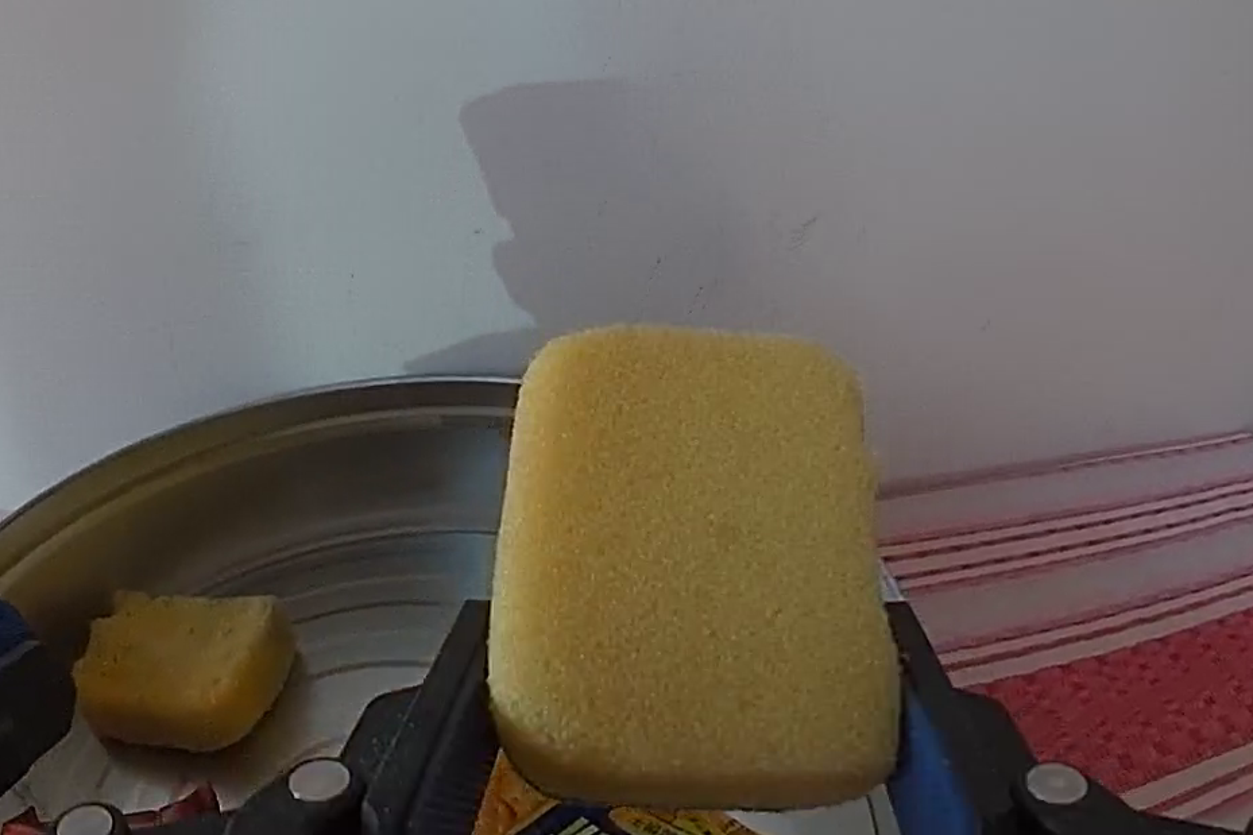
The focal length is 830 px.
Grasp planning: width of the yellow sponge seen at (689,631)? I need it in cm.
Something like 5.1 centimeters.
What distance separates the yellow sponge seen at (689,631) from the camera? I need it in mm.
Around 101 millimeters.
